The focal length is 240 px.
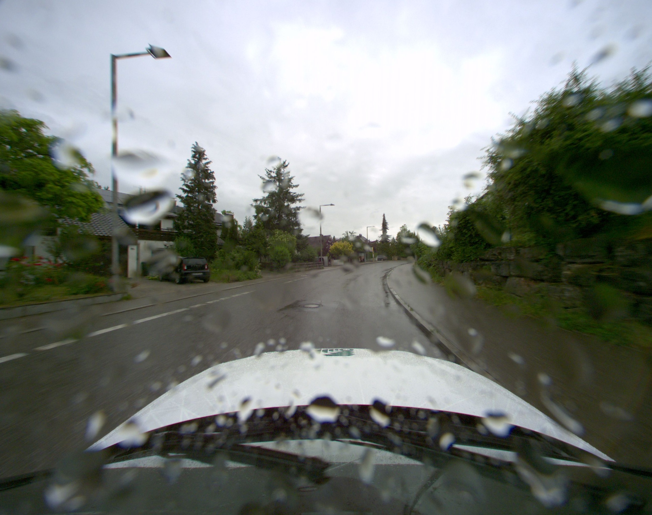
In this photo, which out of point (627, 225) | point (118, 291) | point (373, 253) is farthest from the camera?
point (373, 253)

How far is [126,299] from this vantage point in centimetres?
816

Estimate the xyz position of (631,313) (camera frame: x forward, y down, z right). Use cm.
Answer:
(375, 88, 462)

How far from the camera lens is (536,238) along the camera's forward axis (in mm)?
6440

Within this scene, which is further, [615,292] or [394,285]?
[394,285]

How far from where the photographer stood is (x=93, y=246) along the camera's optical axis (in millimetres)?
8815

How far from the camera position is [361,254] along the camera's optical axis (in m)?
52.0

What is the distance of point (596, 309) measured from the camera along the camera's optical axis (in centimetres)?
414

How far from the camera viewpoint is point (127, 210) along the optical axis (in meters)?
20.1

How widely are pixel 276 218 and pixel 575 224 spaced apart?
28.4m

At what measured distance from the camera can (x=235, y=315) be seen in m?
6.44

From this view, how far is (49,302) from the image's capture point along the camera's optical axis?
20.8 feet

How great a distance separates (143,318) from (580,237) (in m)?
9.83

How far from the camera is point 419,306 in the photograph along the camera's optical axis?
6.79 meters

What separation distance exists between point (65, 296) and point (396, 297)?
10.0m

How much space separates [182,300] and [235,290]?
2813 mm

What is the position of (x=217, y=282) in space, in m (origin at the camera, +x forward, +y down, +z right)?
(13.55, 1.47, -6.25)

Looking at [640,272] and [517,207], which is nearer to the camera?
[640,272]

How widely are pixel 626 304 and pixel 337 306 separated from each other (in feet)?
19.0

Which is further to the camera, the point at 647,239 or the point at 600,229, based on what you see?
the point at 600,229

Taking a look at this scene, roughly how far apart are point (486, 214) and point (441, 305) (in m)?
4.03

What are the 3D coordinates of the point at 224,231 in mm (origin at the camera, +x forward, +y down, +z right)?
(27056, -2687, -11745)

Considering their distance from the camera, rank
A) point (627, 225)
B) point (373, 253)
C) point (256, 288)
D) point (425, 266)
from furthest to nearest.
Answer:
point (373, 253) > point (425, 266) > point (256, 288) > point (627, 225)
